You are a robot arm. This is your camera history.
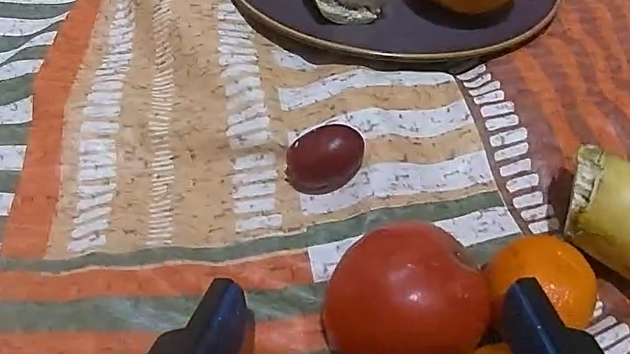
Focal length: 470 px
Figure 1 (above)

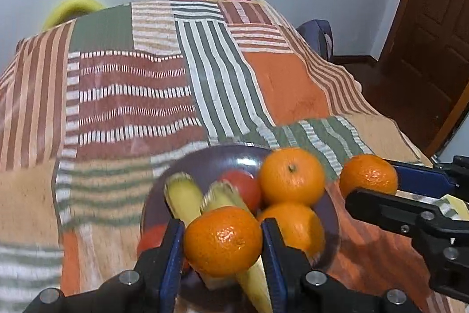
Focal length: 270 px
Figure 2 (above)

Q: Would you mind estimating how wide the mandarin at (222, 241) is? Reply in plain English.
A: Edge to edge, the mandarin at (222, 241) spans 0.033m.
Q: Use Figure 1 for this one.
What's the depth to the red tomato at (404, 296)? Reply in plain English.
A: The photo places the red tomato at (404, 296) at a depth of 0.113m.
